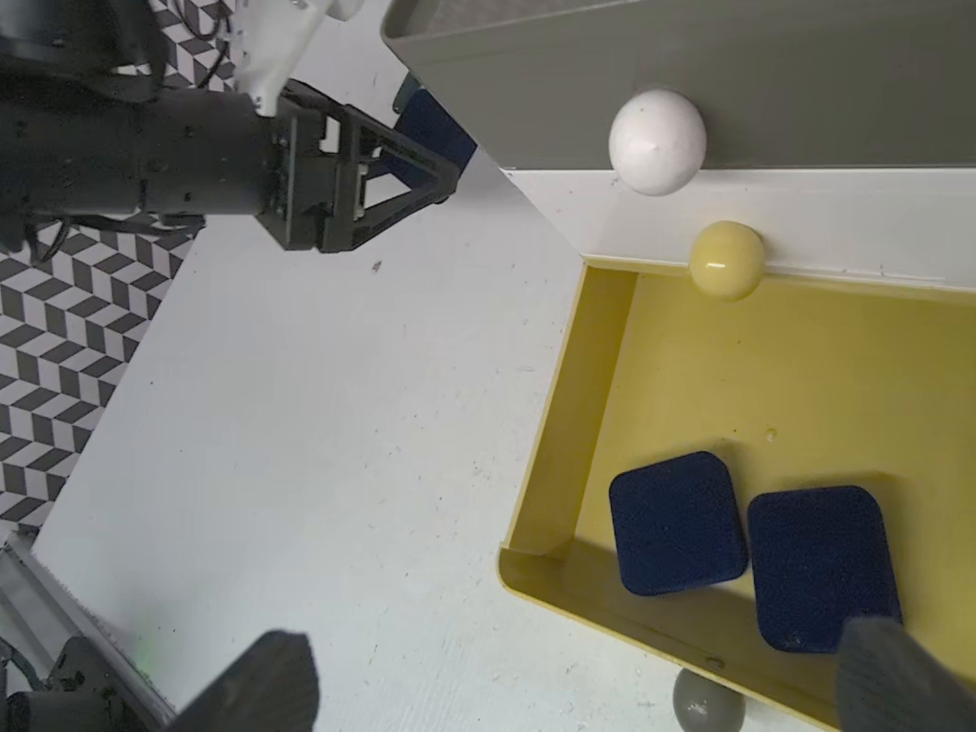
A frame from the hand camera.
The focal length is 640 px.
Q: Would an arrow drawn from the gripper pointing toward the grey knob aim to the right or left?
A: right
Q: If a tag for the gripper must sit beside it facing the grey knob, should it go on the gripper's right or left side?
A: right
